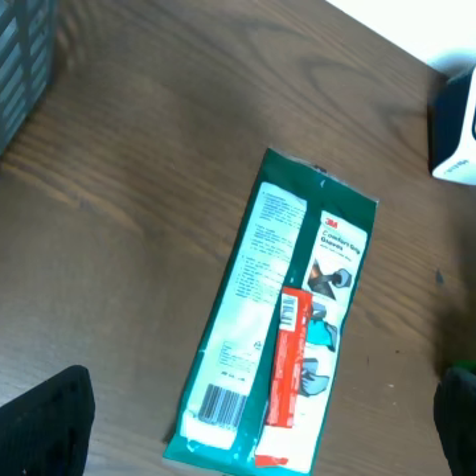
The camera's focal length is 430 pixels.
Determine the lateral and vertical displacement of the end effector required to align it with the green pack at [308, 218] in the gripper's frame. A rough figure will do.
right by 2 inches, down by 4 inches
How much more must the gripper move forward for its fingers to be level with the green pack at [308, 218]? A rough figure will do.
13 inches
